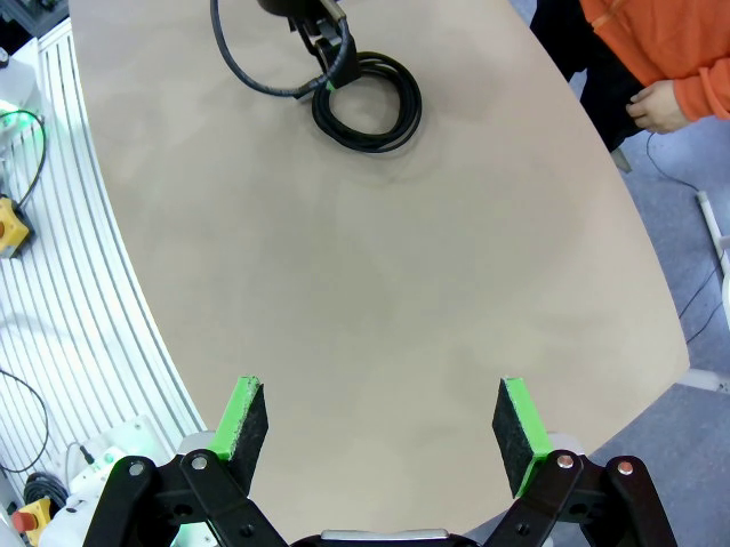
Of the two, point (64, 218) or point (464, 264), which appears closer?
point (464, 264)

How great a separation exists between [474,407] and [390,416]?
96 mm

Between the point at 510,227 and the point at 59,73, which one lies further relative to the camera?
the point at 59,73

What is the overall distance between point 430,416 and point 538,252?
224 mm

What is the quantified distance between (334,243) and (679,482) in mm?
1923

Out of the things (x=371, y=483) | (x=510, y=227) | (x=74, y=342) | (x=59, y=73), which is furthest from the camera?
(x=59, y=73)

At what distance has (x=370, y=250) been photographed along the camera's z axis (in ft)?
1.473

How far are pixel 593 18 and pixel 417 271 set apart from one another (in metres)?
0.612

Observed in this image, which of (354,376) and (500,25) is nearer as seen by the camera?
(354,376)

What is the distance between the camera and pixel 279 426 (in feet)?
1.408

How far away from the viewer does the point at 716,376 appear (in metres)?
0.662

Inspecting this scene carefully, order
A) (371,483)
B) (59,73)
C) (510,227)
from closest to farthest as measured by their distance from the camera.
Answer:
(371,483) → (510,227) → (59,73)

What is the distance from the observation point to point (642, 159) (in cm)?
141.4

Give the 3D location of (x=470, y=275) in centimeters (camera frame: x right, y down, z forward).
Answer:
(11.6, 0.2, 45.2)

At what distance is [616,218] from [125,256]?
2.316ft

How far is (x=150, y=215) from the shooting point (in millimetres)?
441

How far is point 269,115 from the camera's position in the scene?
456 mm

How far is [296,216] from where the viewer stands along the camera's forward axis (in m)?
0.448

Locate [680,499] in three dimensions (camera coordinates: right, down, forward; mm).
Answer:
(1437, 1022, 1298)

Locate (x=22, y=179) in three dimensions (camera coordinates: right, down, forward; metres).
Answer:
(-0.644, -0.180, 0.580)

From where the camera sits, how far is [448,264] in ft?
1.483

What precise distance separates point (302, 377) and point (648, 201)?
62.98 inches

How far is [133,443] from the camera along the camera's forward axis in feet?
1.779
